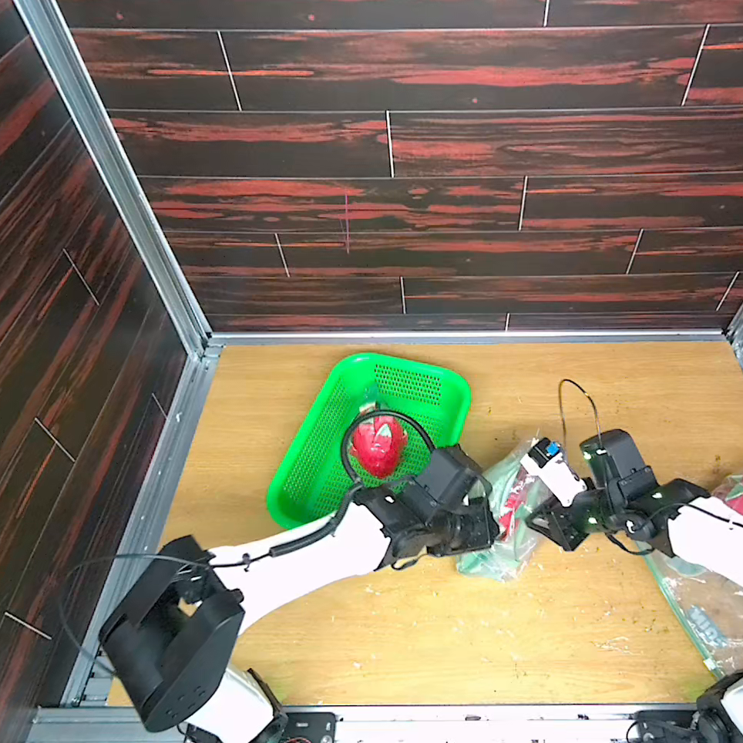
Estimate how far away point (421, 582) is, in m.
0.896
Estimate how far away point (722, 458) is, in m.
1.043
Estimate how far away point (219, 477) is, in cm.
102.4
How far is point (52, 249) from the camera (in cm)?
80.8
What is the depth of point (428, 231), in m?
1.045
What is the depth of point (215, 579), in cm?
46.4
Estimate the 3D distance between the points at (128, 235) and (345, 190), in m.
0.405
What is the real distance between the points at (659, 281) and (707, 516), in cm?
69.1
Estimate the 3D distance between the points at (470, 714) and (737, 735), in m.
0.334
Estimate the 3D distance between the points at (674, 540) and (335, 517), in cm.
36.1
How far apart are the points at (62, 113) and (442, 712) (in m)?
1.043
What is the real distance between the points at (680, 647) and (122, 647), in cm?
74.0
